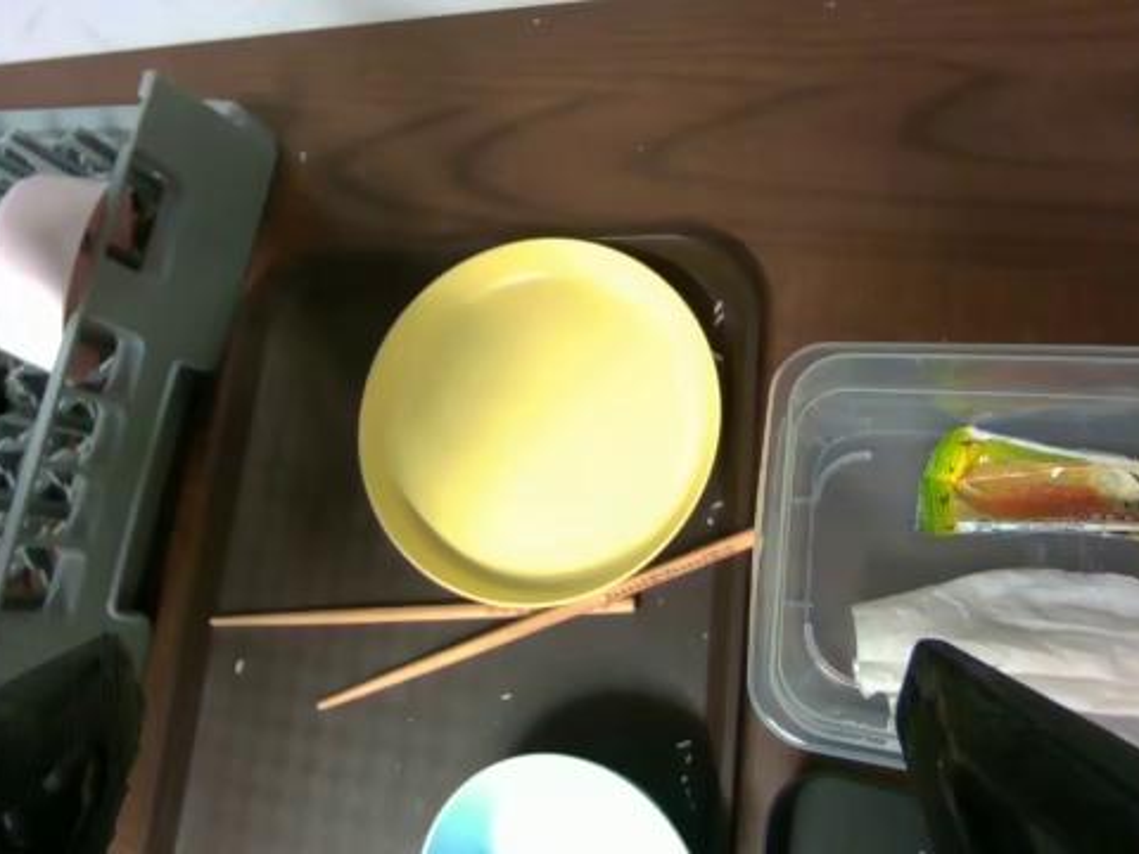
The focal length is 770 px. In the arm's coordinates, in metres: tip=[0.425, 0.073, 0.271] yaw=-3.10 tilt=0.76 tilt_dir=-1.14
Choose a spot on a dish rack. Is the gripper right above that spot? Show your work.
Dish rack: pixel (29, 525)
Spot straight below the gripper: (718, 653)
Error right in the picture ≈ -0.318 m
Error up in the picture ≈ 0.055 m
Picture right, in the arm's axes = (cos(yaw), sin(yaw)) = (cos(-3.10), sin(-3.10)) = (-0.999, -0.042)
Picture up, in the arm's axes = (-sin(yaw), cos(yaw)) = (0.042, -0.999)
Move = error right * picture right + error up * picture up = -0.318 * (-0.999, -0.042) + 0.055 * (0.042, -0.999) = (0.320, -0.042) m
Goal = tip + move = (0.425, 0.073) + (0.320, -0.042) = (0.745, 0.031) m
Length of the move = sqrt(0.320^2 + (-0.042)^2) = 0.323 m
Lined up (within 0.02 m)? 0.323 >= 0.02, so no
